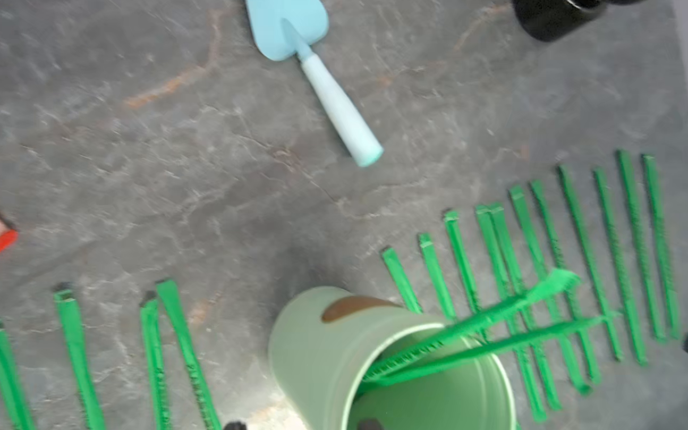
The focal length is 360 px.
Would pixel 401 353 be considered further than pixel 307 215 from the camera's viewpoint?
No

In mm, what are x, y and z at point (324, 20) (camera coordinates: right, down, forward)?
(-21, -165, 338)

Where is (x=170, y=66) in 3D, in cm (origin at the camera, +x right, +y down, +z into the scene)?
(-14.5, -11.5, 28.8)

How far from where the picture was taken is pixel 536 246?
17.04 inches

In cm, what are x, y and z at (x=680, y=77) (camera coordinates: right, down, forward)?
(44.4, -17.0, 56.1)

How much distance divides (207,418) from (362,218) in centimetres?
21.4

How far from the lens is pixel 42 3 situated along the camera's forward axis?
0.253 metres

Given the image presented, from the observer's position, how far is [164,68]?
28.6cm

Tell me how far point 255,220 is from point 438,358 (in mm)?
177

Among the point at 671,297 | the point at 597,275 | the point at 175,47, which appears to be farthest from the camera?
the point at 671,297

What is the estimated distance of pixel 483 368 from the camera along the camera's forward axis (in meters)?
0.216

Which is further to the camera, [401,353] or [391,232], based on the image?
[391,232]

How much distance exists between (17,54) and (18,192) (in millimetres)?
97

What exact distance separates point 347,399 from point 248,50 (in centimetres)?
27.7

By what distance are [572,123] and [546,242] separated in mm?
139

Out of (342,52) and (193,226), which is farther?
(342,52)

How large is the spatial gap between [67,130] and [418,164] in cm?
31.3

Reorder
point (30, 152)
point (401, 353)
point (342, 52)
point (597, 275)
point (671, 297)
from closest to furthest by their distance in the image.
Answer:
point (401, 353) < point (30, 152) < point (342, 52) < point (597, 275) < point (671, 297)

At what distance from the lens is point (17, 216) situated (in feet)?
0.769

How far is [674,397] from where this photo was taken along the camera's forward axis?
51.7 centimetres

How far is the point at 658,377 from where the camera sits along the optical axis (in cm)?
50.6

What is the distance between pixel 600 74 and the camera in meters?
0.497

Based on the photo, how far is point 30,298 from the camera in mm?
233
